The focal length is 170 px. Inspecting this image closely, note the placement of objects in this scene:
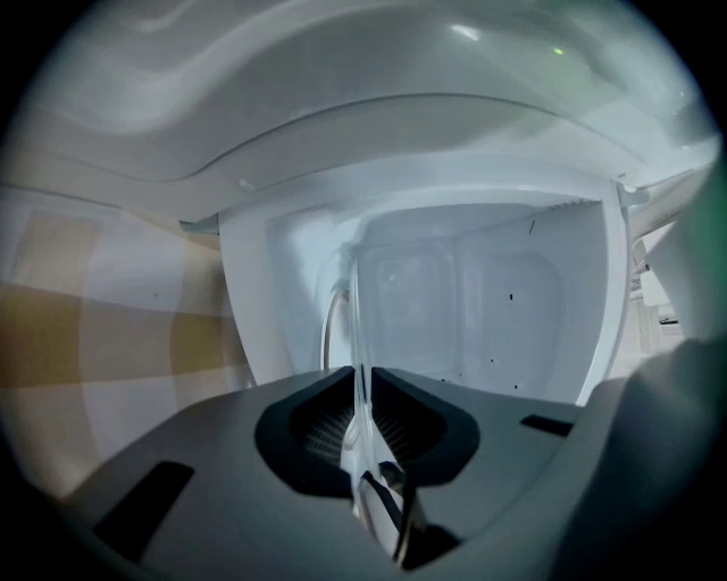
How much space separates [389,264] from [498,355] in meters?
0.233

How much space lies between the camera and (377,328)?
0.338 m

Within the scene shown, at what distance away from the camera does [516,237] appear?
0.124 meters

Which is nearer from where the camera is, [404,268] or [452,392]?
[452,392]

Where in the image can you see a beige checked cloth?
(103, 330)

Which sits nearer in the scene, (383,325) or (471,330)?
(471,330)

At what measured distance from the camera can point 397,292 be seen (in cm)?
32.4

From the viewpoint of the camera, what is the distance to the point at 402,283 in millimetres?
320

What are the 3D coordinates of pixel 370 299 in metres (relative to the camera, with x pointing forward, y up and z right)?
(0.332, -0.019, 0.014)

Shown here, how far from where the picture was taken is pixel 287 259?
7.7cm

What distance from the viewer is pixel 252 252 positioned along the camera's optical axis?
65mm

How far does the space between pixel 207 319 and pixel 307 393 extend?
2.55 inches

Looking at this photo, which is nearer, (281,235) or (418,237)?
(281,235)

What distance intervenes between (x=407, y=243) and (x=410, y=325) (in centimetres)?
15.7

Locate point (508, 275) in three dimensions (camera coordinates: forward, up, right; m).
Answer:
(0.162, 0.016, 0.165)

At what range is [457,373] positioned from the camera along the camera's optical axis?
30.3 cm

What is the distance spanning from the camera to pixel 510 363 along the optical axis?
0.169m

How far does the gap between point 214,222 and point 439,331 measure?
355mm
